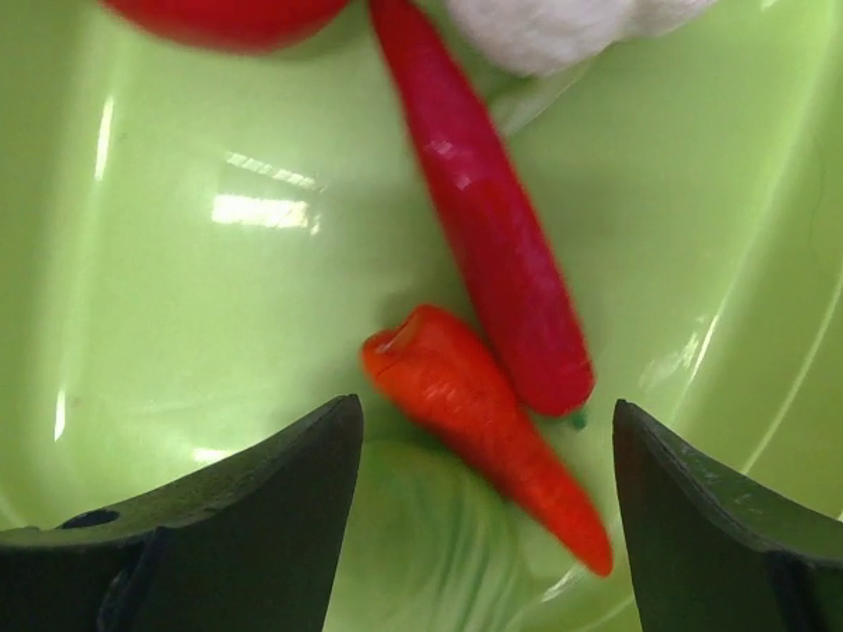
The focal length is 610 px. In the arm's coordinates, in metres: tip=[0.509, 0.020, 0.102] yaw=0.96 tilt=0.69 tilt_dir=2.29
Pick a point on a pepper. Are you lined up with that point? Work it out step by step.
Pepper: pixel (432, 369)
Spot straight below the gripper: (465, 364)
Offset right in the image ≈ -0.011 m
Offset up in the image ≈ 0.000 m
Image right, in the arm's axes = (cos(yaw), sin(yaw)) = (cos(0.96), sin(0.96)) = (0.574, 0.819)
Image up, in the arm's axes = (-sin(yaw), cos(yaw)) = (-0.819, 0.574)
Move = offset right * image right + offset up * image up = -0.011 * (0.574, 0.819) + 0.000 * (-0.819, 0.574) = (-0.006, -0.009) m
Goal = tip + move = (0.509, 0.020) + (-0.006, -0.009) = (0.503, 0.011) m
Length of the move = sqrt((-0.006)^2 + (-0.009)^2) = 0.011 m
Lined up (within 0.02 m)? 0.011 < 0.02, so yes
